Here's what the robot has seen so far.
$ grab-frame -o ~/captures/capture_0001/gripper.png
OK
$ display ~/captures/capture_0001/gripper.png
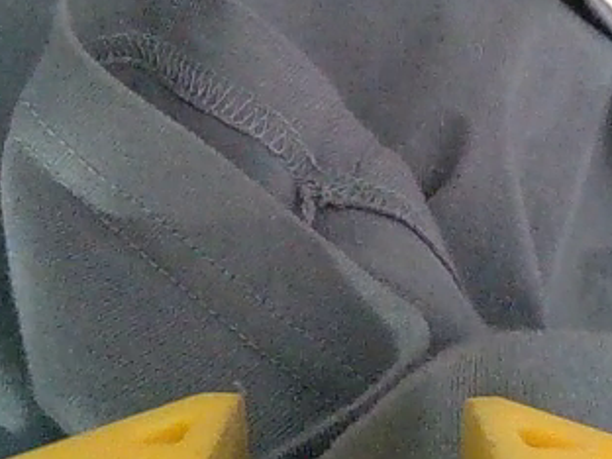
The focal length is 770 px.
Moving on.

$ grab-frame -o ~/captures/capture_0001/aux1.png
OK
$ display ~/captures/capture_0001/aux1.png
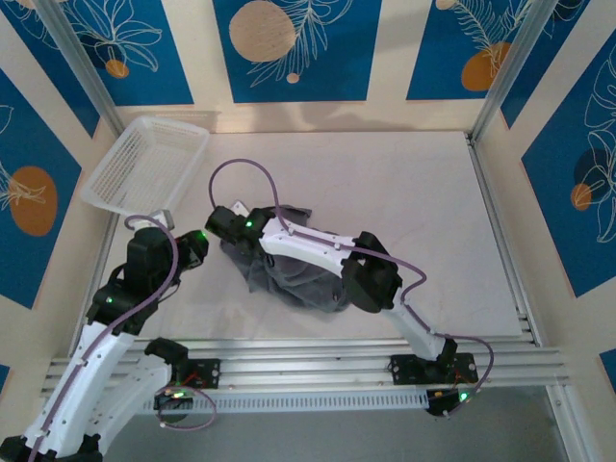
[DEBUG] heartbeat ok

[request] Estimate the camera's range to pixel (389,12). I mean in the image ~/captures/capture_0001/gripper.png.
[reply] 17.6 centimetres
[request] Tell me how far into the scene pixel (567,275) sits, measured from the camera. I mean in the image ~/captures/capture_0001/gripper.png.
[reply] 21.1 centimetres
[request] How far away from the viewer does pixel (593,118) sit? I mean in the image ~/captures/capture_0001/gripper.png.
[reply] 17.3 centimetres
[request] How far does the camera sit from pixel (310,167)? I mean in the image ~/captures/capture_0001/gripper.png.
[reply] 13.5 centimetres
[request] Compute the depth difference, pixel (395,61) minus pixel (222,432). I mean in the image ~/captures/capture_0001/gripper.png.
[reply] 8.3 centimetres
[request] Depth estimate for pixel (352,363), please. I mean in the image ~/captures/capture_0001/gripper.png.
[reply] 11.9 centimetres
